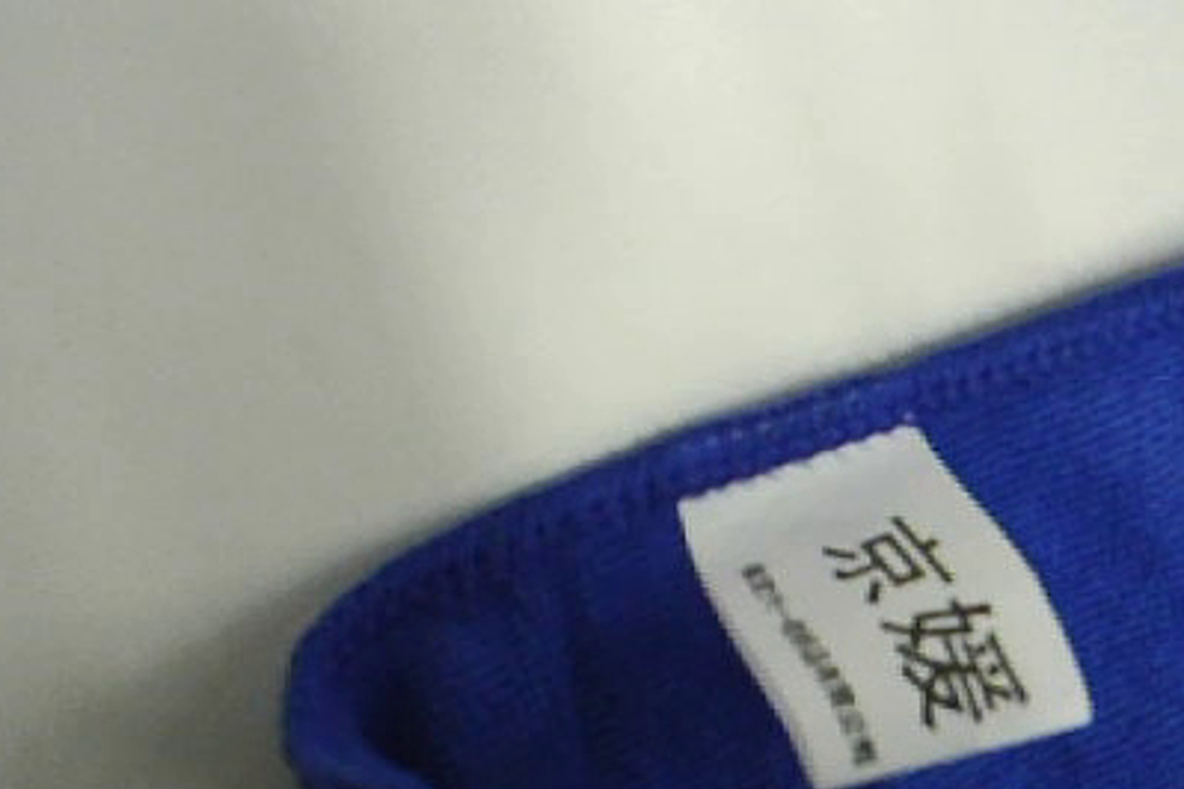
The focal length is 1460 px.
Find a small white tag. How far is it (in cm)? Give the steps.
Location: (891, 621)
Edges: (832, 453), (934, 760)
Span in pixels = √((934 − 832)² + (760 − 453)²) = 324 px
Physical span ≈ 2.9 cm
Distance = focal length × physical span / span in pixels = 1460 × 2.9 / 324 = 13.1 cm
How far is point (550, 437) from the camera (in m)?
0.131
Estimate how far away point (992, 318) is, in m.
0.147
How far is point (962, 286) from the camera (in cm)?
14.6
